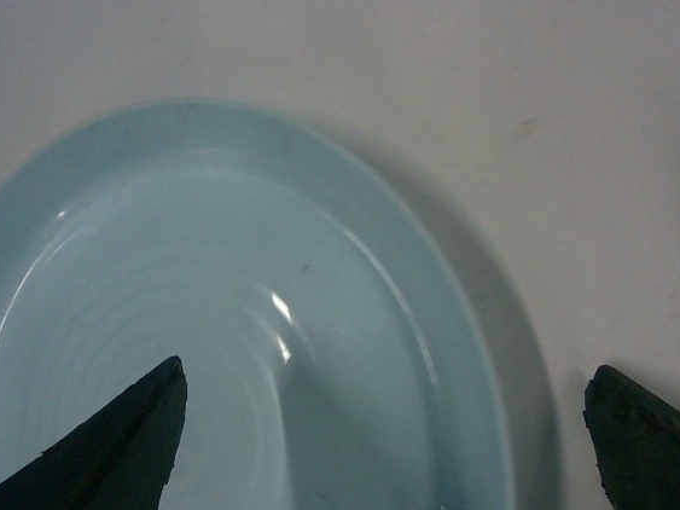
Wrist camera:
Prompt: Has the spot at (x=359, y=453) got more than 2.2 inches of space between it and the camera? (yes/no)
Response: yes

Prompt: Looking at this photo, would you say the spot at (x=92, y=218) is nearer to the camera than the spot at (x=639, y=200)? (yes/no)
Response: no

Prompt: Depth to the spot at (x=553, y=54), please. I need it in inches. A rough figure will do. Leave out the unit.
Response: 5

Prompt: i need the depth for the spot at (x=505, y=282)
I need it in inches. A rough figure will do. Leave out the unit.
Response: 4

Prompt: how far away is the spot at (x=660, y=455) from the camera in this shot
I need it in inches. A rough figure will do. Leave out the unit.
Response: 3

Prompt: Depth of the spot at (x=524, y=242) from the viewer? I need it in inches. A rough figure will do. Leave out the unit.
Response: 4

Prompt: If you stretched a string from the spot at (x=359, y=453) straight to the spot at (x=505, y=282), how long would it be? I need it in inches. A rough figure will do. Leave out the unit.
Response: 2

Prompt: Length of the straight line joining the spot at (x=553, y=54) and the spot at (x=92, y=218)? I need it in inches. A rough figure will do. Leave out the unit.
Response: 5

